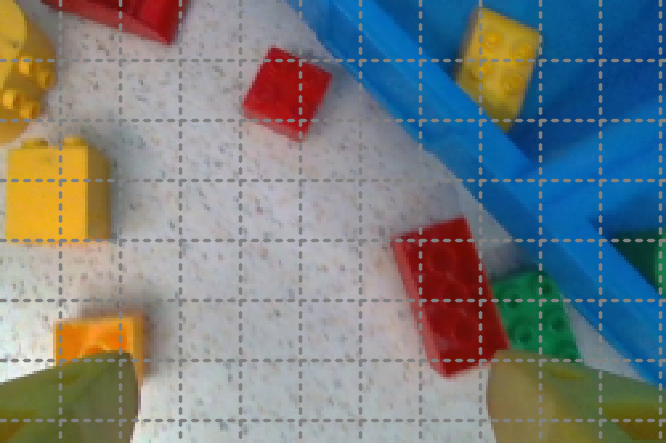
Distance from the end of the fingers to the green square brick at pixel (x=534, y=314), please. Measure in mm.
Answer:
I estimate 165 millimetres.
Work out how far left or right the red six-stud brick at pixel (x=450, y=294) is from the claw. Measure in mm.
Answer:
Roughly 61 millimetres to the right for the red six-stud brick at pixel (x=450, y=294).
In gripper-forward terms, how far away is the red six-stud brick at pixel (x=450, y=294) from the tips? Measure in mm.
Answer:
108 millimetres from the fingertips.
